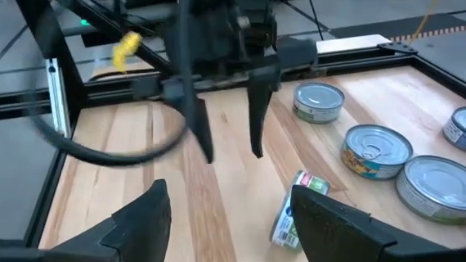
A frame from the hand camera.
<question>how far ahead of the gripper tips is the tuna tin located at 431,182 along its axis
Give it in centimeters. Digits only.</question>
<answer>19.4</answer>
<question>On which side, left or right, of the fingers is the tuna tin located at 431,182?</question>
<answer>right</answer>
